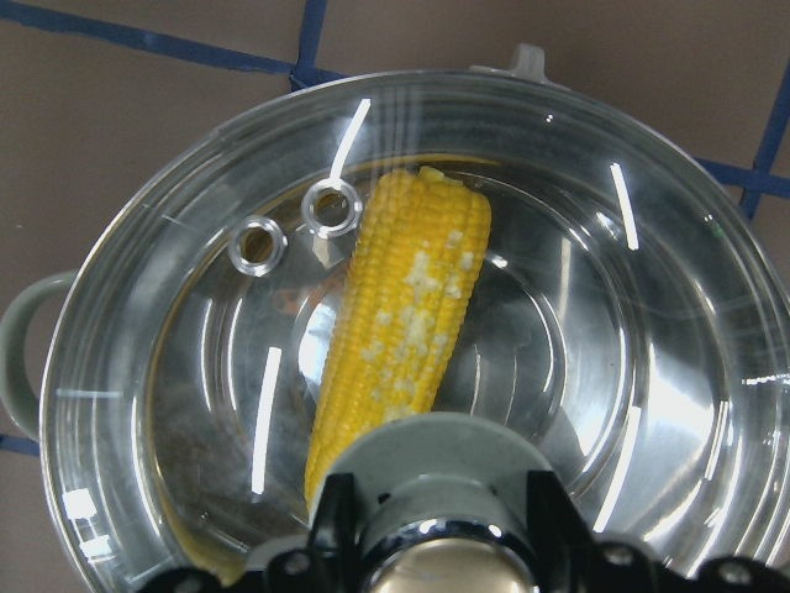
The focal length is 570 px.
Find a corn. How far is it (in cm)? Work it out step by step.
Pixel: (400, 332)
Edges: (334, 327), (448, 360)
Size in the image = √((448 − 334)² + (360 − 327)²) = 119 px
Physical size ≈ 4.9 cm
Depth = focal length × physical size ÷ size in the image = 570 × 4.9 ÷ 119 = 23.5 cm
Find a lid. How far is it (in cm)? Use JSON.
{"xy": [593, 320], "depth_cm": 26.1}
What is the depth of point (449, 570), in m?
0.129
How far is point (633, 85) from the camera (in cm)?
28.7
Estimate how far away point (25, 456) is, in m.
0.338
